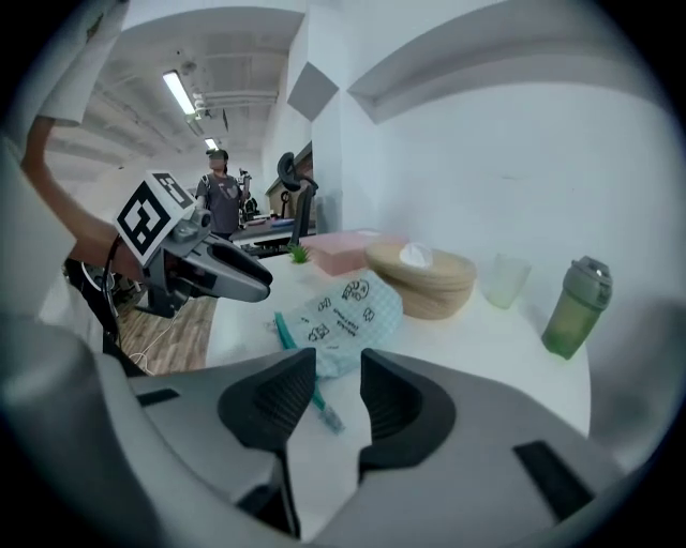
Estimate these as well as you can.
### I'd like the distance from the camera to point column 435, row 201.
19.8 inches

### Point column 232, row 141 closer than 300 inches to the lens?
yes

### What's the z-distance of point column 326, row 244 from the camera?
18.4 inches

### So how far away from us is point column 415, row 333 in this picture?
8.8 inches

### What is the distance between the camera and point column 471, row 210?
15.9 inches

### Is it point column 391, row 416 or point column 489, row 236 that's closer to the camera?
point column 391, row 416

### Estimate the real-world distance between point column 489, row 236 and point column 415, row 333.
15.9 inches

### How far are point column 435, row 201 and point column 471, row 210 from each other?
5.2 inches

